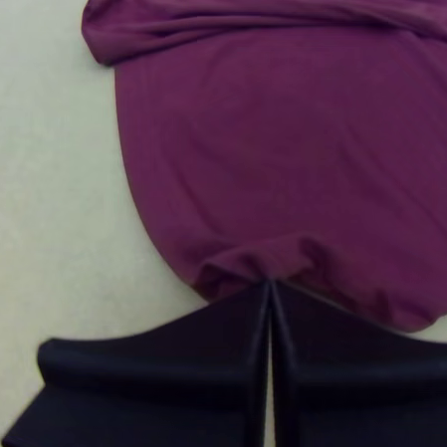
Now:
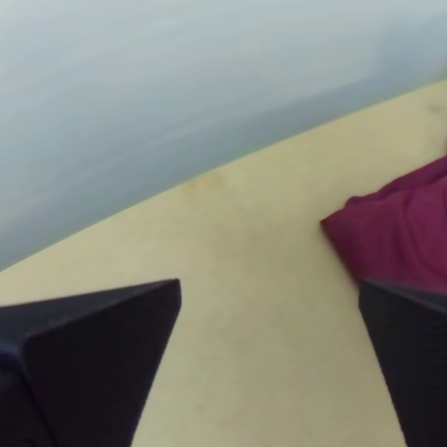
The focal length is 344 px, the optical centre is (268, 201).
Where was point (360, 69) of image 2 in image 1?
out of view
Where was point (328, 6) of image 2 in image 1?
out of view
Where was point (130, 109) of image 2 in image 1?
out of view
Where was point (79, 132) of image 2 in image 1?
out of view
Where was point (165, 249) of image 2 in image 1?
out of view
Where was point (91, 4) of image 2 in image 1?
out of view
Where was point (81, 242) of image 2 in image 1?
out of view
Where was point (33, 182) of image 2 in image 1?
out of view
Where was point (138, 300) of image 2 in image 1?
on the gripper
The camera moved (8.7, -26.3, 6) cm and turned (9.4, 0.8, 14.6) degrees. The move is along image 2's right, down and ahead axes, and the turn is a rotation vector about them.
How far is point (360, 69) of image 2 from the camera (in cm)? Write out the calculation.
Same point in image 1: out of view, so can't triangulate
Depth by eye ~ 52.6 cm
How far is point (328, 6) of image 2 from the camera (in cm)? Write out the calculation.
Same point in image 1: out of view, so can't triangulate
Depth by eye ~ 39.7 cm
